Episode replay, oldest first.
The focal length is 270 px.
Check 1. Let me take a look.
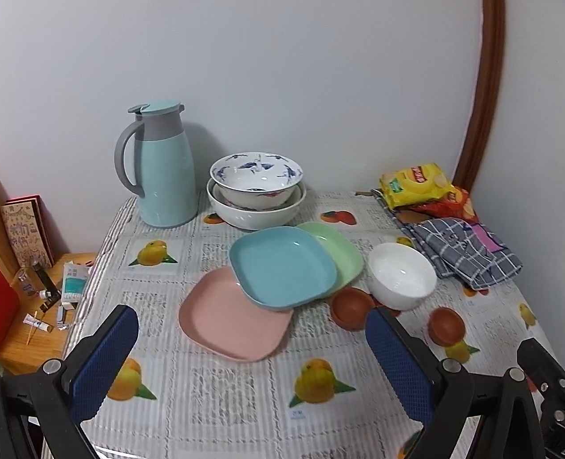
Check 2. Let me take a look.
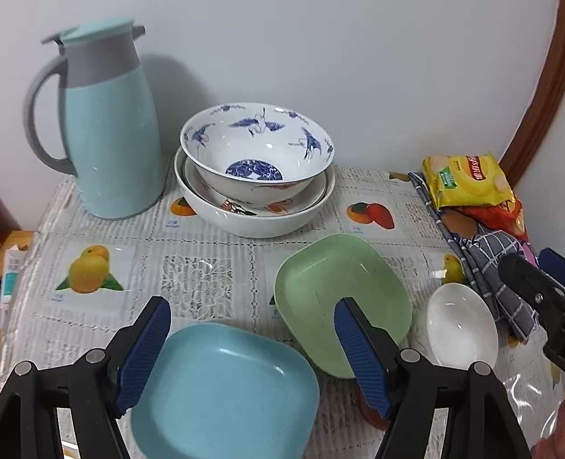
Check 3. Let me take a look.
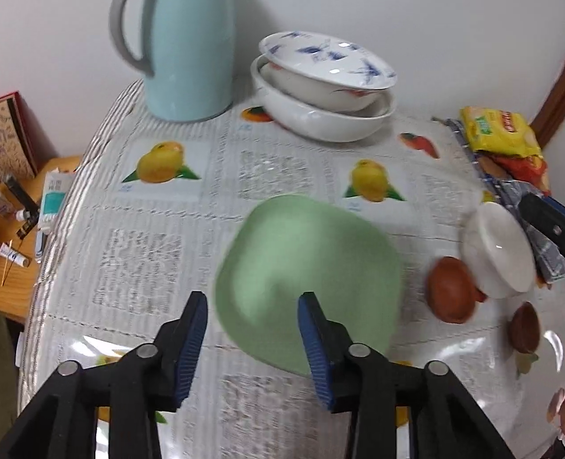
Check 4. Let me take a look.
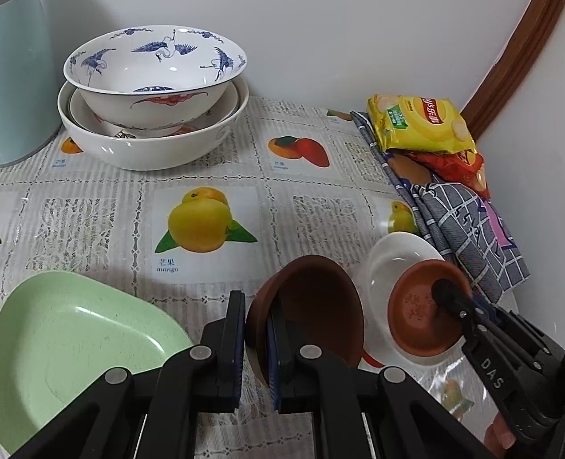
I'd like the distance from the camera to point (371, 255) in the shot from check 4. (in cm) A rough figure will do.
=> Estimated at 20 cm.
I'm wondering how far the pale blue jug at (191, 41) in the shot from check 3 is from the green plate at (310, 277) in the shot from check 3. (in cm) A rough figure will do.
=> My estimate is 27 cm.
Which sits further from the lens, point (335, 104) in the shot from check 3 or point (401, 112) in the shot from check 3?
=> Probably point (401, 112) in the shot from check 3.
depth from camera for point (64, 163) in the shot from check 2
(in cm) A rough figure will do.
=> I'd say 23 cm.
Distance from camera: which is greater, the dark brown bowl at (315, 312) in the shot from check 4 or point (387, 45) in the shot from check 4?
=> It's point (387, 45) in the shot from check 4.
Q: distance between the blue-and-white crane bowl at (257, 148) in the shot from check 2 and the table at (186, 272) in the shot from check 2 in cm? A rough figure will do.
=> About 20 cm apart.
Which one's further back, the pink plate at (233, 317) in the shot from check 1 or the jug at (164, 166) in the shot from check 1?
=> The jug is further.
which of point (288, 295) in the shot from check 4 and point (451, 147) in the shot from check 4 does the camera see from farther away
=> Probably point (451, 147) in the shot from check 4.
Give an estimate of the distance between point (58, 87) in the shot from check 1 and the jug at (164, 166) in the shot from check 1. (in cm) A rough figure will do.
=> I'd say 35 cm.
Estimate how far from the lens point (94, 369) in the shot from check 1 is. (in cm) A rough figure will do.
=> Maybe 6 cm.
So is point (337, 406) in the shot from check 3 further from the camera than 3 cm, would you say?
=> Yes
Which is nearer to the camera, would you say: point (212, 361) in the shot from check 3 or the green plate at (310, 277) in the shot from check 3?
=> Point (212, 361) in the shot from check 3 is closer.
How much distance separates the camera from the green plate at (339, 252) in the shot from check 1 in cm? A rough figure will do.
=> Somewhere near 48 cm.
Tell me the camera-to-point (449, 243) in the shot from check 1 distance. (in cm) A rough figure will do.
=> The camera is 50 cm from point (449, 243) in the shot from check 1.
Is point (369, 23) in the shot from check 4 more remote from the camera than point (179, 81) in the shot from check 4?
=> Yes
